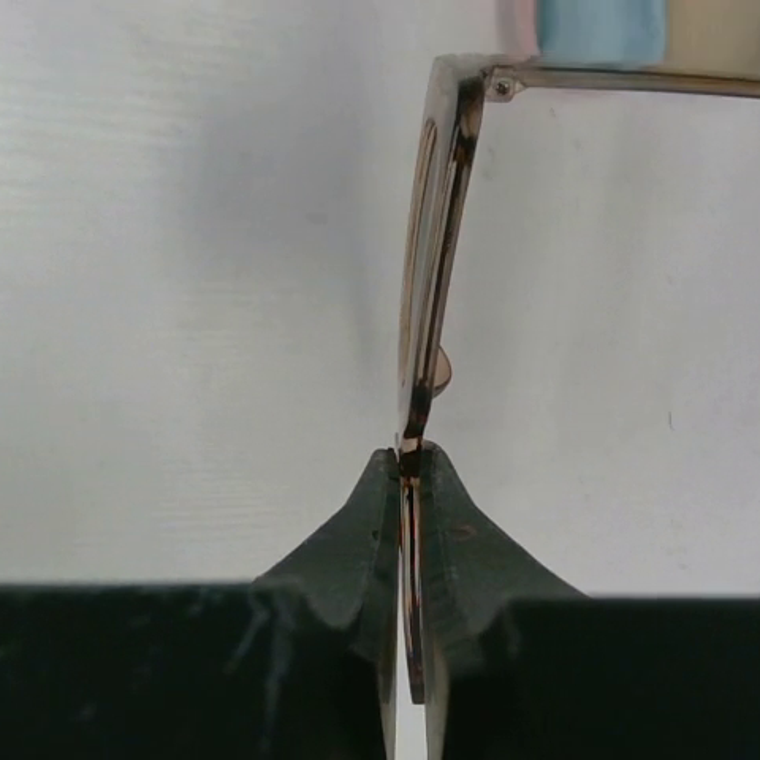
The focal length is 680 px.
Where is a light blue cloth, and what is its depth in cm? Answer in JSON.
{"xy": [591, 30], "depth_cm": 24.7}
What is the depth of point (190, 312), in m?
0.266
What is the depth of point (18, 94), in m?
0.227
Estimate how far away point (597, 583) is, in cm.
36.6
